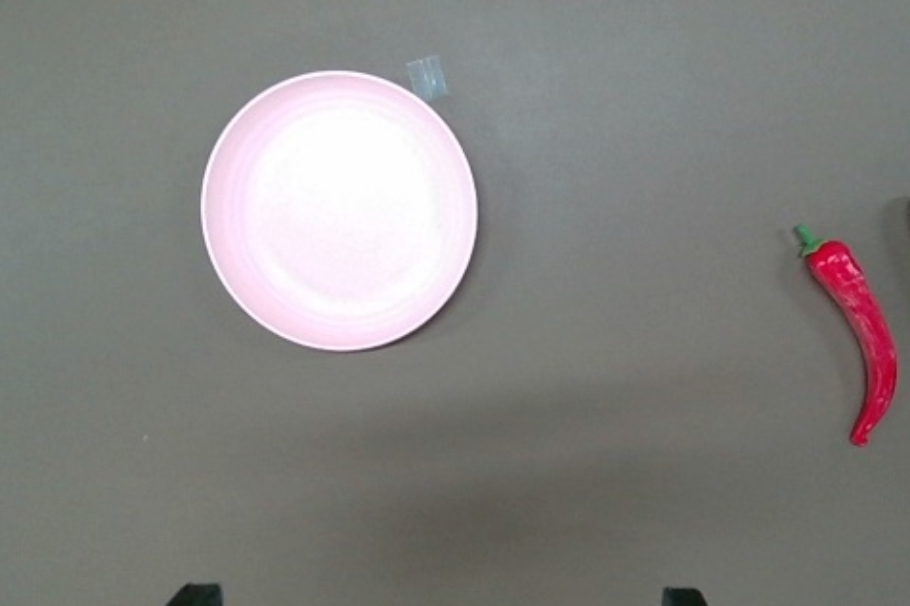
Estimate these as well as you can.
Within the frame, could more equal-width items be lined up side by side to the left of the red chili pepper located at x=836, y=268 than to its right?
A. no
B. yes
B. yes
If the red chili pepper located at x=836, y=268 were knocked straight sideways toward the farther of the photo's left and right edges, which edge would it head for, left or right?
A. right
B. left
B. left
